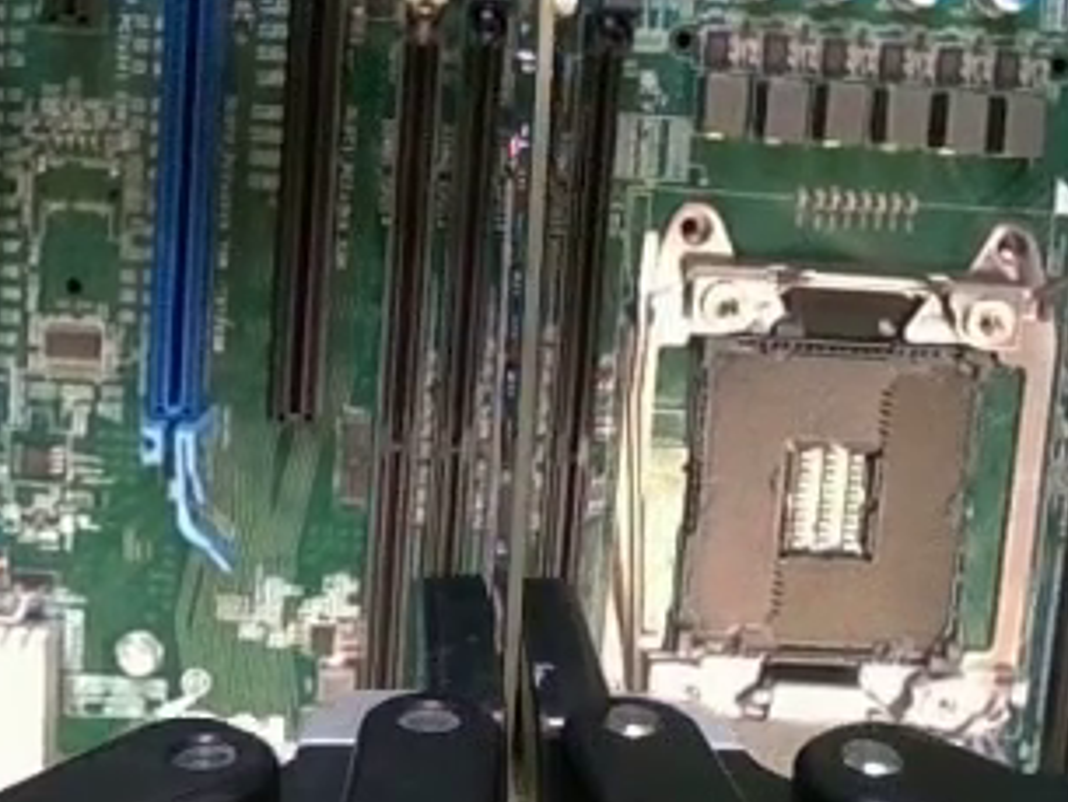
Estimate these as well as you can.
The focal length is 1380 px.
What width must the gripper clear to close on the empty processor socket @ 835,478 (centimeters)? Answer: 4.9 cm
